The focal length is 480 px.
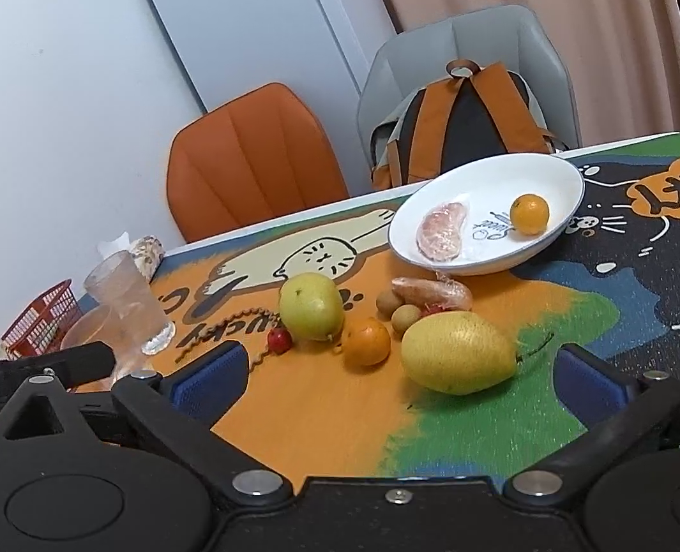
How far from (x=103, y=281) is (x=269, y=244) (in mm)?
260

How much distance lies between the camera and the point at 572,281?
0.364m

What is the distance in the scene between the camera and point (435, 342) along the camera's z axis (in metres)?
0.311

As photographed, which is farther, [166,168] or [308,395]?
[166,168]

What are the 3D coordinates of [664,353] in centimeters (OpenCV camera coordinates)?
(21.7, 5.8, 26.5)

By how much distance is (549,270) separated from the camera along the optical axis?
38.8cm

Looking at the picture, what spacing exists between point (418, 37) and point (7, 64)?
94.5 cm

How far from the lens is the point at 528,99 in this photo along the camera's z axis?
2.490 feet

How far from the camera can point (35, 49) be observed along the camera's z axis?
2.846ft

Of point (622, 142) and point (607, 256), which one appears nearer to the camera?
point (607, 256)

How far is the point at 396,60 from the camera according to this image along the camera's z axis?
947 millimetres

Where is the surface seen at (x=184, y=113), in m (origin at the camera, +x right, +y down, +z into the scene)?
(-0.475, -0.471, 1.315)

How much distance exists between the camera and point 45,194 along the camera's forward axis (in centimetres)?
90.3

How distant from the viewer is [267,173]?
1260 millimetres

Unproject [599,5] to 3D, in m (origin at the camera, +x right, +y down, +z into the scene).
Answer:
(0.808, -0.854, 1.166)

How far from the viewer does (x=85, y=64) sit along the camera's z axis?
1004 mm

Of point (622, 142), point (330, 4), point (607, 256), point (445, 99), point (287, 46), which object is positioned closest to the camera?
point (607, 256)

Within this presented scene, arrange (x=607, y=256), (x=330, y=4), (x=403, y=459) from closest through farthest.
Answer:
(x=403, y=459)
(x=607, y=256)
(x=330, y=4)

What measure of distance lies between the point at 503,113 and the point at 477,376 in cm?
61.1

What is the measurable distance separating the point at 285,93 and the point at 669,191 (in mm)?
1008

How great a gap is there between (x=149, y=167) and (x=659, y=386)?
4.223 feet

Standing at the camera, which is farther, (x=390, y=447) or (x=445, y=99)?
(x=445, y=99)

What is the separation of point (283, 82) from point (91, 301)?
758 millimetres
